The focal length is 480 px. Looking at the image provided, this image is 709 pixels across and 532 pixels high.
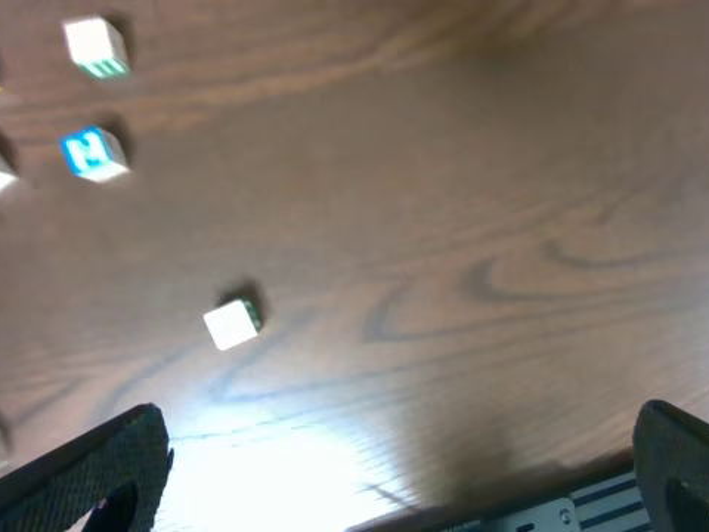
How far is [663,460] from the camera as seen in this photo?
0.08 metres

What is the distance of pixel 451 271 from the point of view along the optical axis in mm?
407

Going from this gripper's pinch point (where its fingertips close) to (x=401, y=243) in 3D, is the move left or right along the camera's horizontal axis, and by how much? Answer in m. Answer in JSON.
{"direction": "right", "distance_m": 0.033}

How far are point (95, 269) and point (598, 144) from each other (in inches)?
17.40

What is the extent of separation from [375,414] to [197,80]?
1.042 ft

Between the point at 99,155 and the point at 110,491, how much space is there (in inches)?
13.90

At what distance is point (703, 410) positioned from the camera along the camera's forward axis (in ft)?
1.33

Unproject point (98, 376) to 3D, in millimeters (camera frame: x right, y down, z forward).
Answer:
(-209, 90, 408)

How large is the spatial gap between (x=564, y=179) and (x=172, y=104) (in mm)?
340

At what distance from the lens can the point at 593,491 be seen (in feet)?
1.25

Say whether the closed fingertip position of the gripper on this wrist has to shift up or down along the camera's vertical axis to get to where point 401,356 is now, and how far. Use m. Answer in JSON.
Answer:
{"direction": "down", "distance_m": 0.043}

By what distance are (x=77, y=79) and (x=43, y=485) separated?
1.404ft

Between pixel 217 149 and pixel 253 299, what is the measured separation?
128 millimetres

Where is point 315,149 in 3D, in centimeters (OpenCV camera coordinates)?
(-3.2, -9.8, 40.8)

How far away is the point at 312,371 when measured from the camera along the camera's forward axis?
1.337ft

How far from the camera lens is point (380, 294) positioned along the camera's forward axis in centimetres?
40.7

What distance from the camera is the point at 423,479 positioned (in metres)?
0.41

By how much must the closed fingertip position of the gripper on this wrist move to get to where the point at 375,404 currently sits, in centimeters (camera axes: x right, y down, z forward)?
(1.1, 8.3, 31.2)

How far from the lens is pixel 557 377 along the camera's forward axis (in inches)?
15.99

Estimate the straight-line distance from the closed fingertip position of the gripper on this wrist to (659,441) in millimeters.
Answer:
49

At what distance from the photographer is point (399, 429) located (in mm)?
407

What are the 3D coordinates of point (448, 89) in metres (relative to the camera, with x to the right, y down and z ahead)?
(0.081, -0.152, 0.407)
